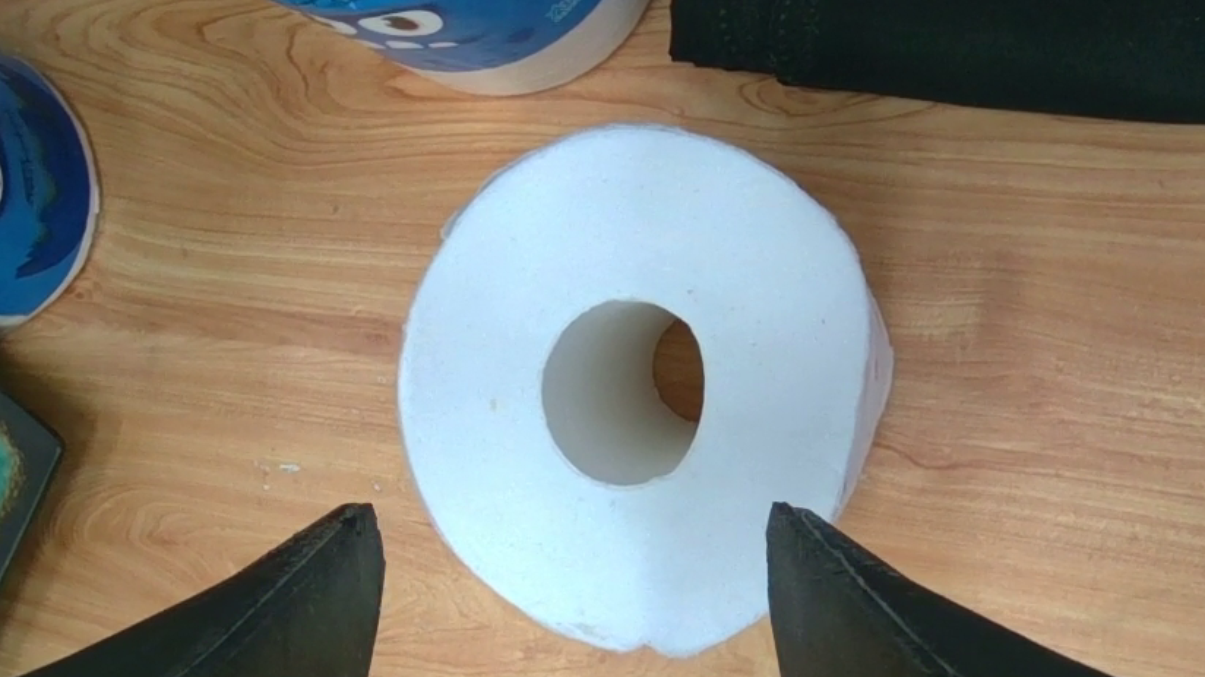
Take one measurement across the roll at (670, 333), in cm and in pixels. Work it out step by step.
Actual size ≈ 10.9 cm
Edge pixels: (484, 582), (787, 179)
Apparent size = √((787 − 484)² + (582 − 179)²) = 504 px
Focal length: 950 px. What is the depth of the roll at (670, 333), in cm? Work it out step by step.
Depth = focal length × actual size ÷ apparent size = 950 × 10.9 ÷ 504 = 20.5 cm
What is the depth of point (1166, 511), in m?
0.273
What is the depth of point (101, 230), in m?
0.380
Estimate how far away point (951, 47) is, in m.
0.262
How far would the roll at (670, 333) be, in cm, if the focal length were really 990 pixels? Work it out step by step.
Depth = focal length × actual size ÷ apparent size = 990 × 10.9 ÷ 504 = 21.4 cm
